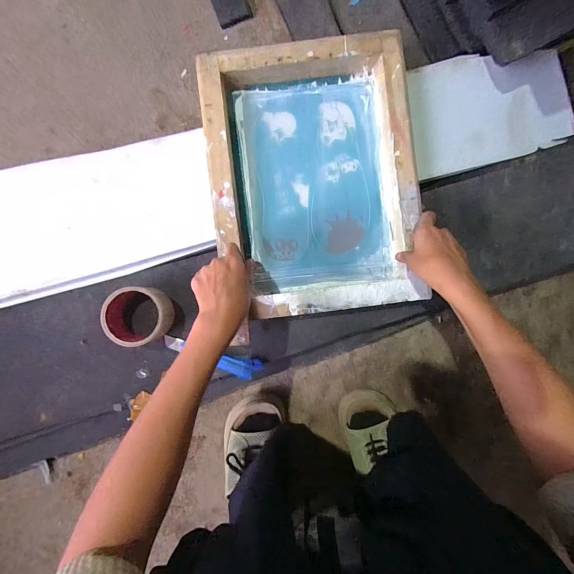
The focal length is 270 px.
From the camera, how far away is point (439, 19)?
460 mm

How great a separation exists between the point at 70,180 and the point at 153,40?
1.058 ft

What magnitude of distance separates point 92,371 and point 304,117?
0.532 metres

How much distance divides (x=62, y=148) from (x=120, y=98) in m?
0.139

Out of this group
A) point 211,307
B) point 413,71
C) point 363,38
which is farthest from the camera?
point 413,71

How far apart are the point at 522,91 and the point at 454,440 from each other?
624 mm

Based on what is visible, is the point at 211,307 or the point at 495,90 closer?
the point at 211,307

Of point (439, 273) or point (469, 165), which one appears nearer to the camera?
point (439, 273)

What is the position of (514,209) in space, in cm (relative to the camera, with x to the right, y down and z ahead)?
(37.9, -12.9, 44.5)

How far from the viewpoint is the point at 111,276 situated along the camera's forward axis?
0.441m

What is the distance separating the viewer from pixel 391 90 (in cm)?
40.6

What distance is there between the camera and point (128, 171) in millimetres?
448

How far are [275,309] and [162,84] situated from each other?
1.574 ft

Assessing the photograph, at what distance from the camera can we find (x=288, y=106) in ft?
1.451

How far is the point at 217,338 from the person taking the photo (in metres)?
0.289

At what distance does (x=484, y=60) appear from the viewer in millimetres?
445

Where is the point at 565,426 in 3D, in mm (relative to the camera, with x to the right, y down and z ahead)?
(232, 116, 224)

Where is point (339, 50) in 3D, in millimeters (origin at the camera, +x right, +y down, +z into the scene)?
(81, -361, 406)

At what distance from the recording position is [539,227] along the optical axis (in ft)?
1.453

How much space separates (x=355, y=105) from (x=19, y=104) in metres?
0.607

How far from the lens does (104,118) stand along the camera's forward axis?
0.498 meters

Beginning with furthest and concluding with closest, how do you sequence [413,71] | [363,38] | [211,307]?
[413,71]
[363,38]
[211,307]

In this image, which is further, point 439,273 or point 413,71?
point 413,71
